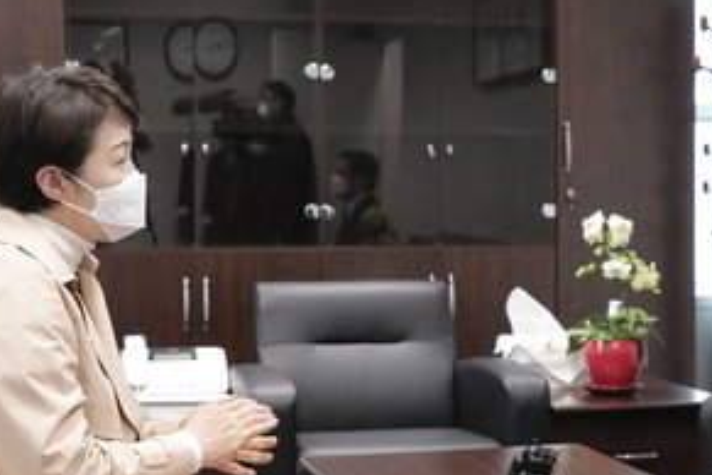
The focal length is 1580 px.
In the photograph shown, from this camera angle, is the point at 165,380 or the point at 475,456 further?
the point at 165,380

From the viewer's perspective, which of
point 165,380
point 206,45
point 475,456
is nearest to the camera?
point 475,456

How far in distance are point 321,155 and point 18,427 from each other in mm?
3259

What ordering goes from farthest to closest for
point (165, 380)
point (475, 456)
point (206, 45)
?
point (206, 45) → point (165, 380) → point (475, 456)

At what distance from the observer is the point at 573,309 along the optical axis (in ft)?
18.3

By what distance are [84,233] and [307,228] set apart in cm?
282

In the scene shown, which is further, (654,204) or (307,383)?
(654,204)

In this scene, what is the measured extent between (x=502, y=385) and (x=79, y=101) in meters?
2.14

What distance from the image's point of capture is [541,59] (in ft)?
18.4

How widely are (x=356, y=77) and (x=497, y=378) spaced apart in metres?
1.43

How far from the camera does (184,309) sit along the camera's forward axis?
17.5 ft

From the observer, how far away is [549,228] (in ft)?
18.3

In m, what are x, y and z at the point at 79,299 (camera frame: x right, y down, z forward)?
(-0.45, 0.10, 2.63)

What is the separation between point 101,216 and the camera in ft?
8.68

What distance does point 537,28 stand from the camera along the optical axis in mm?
5599

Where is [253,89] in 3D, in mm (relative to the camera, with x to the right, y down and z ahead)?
(-347, -503, 5406)

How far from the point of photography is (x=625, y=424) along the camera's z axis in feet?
14.7

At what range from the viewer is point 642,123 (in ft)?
18.5

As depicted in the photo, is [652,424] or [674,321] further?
[674,321]

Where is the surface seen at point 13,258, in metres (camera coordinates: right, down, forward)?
(-0.50, 0.03, 2.39)

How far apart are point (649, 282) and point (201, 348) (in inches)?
54.5

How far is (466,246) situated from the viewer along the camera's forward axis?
18.1 feet

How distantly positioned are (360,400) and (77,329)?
235 cm
